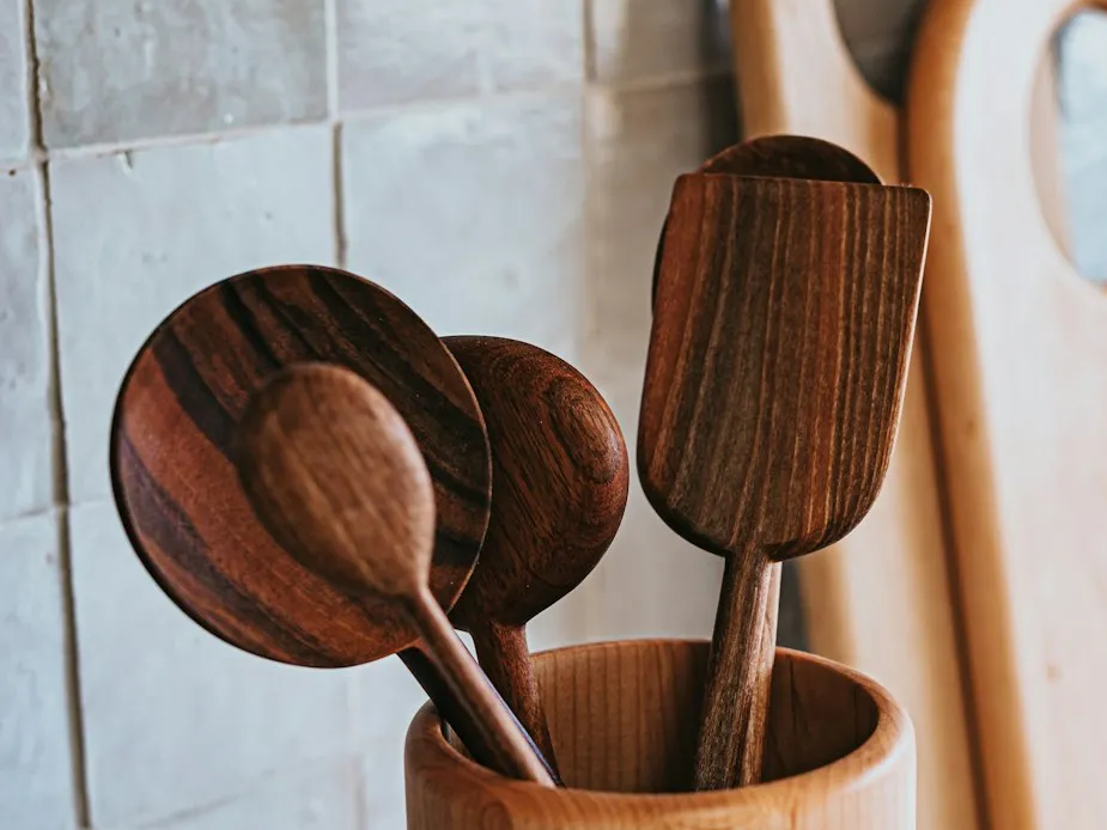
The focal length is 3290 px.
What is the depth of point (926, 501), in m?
1.001
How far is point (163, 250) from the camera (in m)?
0.858
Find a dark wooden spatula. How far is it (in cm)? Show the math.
Location: (772, 394)
Opposite edges: (707, 789), (807, 178)
Apparent size = √((807 - 707)² + (789 - 178)²) = 619 px
Actual size ≈ 13.8 cm
Depth = focal length · actual size / apparent size = 3290 · 13.8 / 619 = 73.3 cm
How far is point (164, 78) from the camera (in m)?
0.846
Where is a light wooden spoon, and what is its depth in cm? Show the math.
Location: (366, 525)
Opposite edges: (274, 378), (529, 781)
Apparent size = √((529 - 274)² + (781 - 378)²) = 477 px
Actual size ≈ 9.6 cm
Depth = focal length · actual size / apparent size = 3290 · 9.6 / 477 = 66.2 cm
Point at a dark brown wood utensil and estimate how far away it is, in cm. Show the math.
Location: (779, 168)
Opposite edges: (756, 777), (785, 132)
Apparent size = √((785 - 756)² + (777 - 132)²) = 646 px
Actual size ≈ 15.1 cm
Depth = focal length · actual size / apparent size = 3290 · 15.1 / 646 = 76.9 cm
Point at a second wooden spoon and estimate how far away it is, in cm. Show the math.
Location: (537, 502)
Opposite edges: (545, 355), (549, 762)
Apparent size = √((549 - 545)² + (762 - 355)²) = 407 px
Actual size ≈ 9.3 cm
Depth = focal length · actual size / apparent size = 3290 · 9.3 / 407 = 75.2 cm
